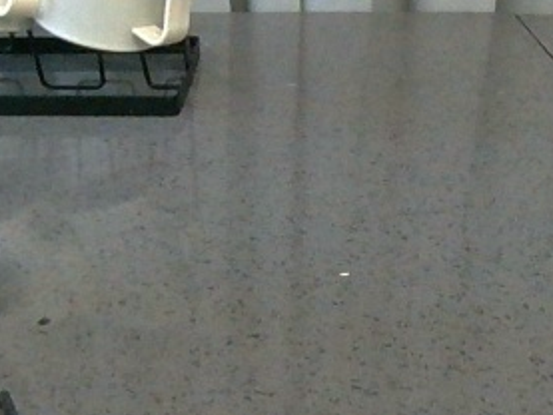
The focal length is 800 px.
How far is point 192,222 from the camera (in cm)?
38.9

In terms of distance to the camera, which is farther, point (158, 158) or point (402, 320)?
point (158, 158)

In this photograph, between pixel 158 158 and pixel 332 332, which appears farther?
pixel 158 158

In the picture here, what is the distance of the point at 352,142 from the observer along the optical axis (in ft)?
1.564

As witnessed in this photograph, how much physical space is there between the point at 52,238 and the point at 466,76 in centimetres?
33.7

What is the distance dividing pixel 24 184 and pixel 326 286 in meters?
0.184

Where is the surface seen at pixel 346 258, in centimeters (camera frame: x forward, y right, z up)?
(36.2, 3.1, -2.3)

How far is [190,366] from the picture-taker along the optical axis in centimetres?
29.3

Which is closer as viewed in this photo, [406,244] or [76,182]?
[406,244]

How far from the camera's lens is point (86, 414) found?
27.0cm

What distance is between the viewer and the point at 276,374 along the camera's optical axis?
0.949ft

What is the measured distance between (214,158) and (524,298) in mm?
196

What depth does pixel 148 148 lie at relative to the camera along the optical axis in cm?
46.7

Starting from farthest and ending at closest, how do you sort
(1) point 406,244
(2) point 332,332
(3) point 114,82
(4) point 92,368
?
(3) point 114,82 → (1) point 406,244 → (2) point 332,332 → (4) point 92,368

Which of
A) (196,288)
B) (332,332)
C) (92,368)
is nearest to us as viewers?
(92,368)

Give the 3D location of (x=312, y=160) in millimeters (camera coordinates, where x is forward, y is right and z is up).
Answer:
(454, 20, 26)

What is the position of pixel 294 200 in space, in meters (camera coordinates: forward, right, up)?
(0.411, 0.009, 0.003)

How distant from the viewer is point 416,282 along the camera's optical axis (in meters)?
0.344

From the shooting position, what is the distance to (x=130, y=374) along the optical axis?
0.289 metres

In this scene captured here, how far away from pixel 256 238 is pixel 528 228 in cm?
13.1

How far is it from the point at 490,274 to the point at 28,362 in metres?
0.197

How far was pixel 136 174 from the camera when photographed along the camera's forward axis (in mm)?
437

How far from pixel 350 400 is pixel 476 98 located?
31.7 centimetres
